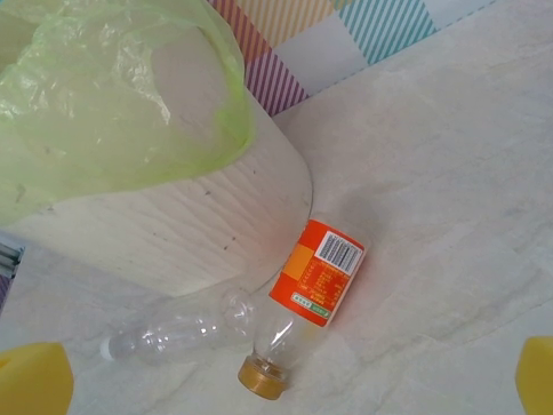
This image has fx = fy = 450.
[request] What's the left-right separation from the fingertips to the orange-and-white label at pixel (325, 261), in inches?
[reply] right 1.2 in
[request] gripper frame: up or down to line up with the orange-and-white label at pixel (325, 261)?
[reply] down
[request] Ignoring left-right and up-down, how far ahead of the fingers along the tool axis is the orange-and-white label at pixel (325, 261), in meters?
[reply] 0.237 m
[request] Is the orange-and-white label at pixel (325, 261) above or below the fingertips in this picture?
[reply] above
